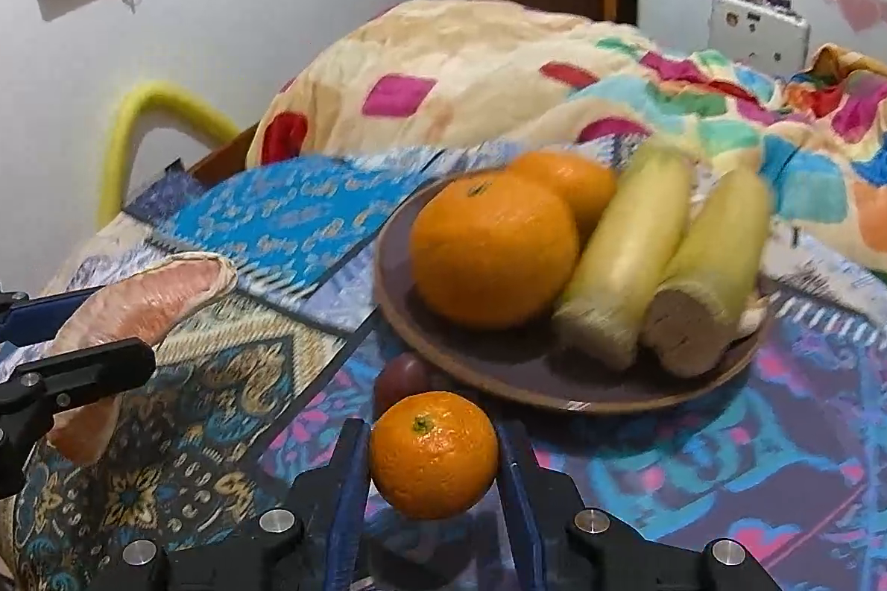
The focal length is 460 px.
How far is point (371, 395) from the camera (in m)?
0.185
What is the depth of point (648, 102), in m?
0.452
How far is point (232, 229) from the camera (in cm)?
30.1
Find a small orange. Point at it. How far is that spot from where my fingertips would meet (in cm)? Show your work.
Where the fingertips would meet: pixel (432, 451), depth ≈ 12.9 cm
Small orange: pixel (435, 453), depth ≈ 10.3 cm
Ahead = object depth − fingertip depth = 10.3 − 12.9 = -2.6 cm
Right of the fingertips ≈ 0.1 cm
Down from the fingertips ≈ -0.7 cm
Distance = √(ahead² + right² + down²) = √((-2.6)² + 0.1² + (-0.7)²) = 2.7 cm
